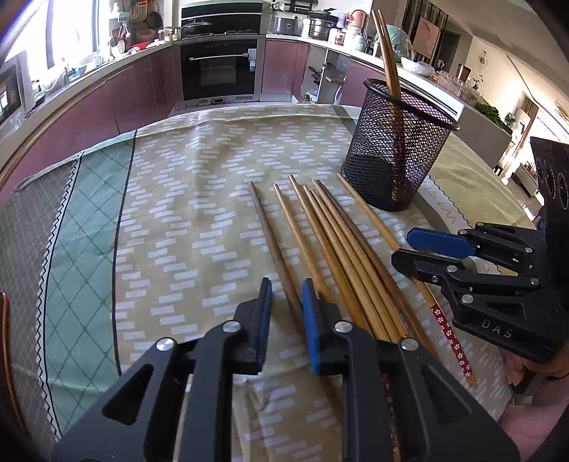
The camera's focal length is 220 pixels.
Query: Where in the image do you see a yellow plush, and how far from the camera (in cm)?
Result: not in view
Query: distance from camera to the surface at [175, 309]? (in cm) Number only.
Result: 11.1
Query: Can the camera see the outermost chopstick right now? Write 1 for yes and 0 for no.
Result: 1
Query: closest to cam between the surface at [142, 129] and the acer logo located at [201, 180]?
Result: not in the image
